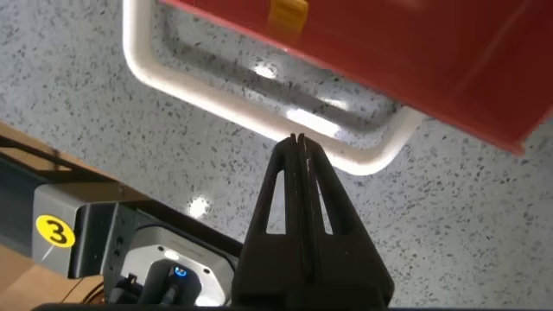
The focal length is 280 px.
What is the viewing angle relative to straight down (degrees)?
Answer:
32
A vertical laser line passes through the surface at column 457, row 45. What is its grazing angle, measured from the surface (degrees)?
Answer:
87
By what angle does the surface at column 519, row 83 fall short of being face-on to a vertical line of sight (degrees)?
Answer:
85
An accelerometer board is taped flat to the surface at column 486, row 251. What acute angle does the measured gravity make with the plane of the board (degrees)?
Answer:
90
